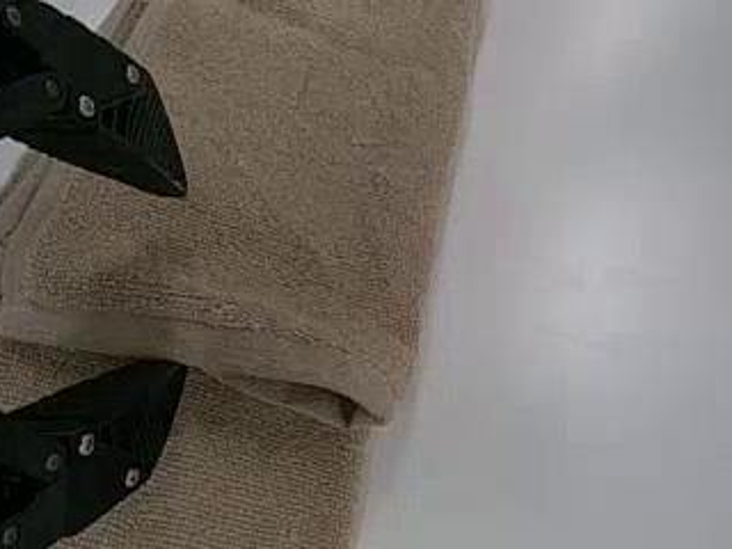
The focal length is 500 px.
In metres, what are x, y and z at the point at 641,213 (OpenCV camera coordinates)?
(0.179, -0.039, 0.320)

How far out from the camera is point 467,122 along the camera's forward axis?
299 mm

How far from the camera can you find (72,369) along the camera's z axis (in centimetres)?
19.6

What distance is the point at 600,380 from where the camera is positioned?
264 mm

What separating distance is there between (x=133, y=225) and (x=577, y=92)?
0.981 feet

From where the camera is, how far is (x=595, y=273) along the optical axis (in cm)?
28.9

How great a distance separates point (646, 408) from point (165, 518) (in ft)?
0.792

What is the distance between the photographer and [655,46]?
396 mm

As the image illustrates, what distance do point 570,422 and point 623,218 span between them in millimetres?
141

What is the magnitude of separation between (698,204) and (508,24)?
18.3 centimetres

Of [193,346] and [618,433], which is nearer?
[193,346]

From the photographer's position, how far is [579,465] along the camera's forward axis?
0.242m

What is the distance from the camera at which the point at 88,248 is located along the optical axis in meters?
0.202

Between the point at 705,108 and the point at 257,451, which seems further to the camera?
the point at 705,108

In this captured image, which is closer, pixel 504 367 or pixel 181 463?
pixel 181 463

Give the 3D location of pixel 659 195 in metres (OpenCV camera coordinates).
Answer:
(0.198, -0.053, 0.332)

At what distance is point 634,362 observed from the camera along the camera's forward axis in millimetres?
275
